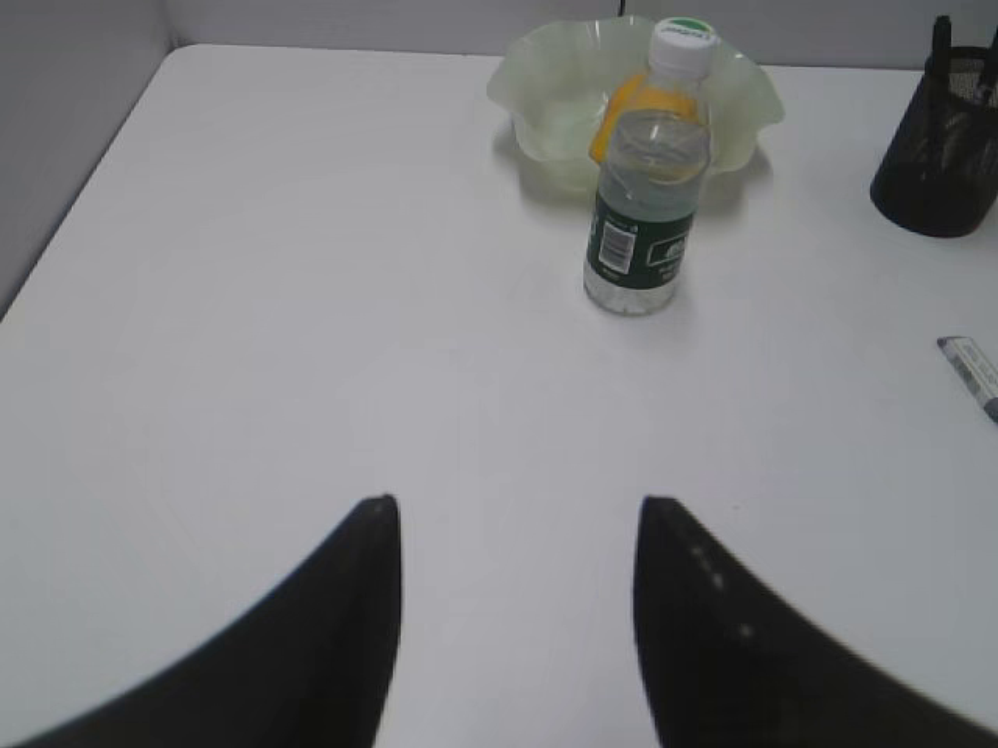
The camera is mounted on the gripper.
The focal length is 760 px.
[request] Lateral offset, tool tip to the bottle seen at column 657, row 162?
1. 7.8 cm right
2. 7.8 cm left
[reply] 1
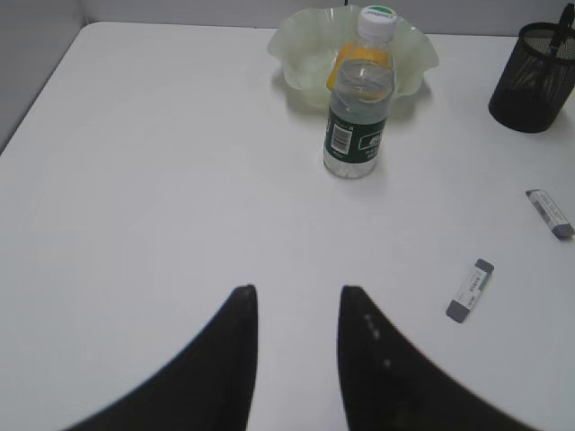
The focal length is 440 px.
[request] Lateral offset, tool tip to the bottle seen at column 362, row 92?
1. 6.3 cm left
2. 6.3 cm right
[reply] 2
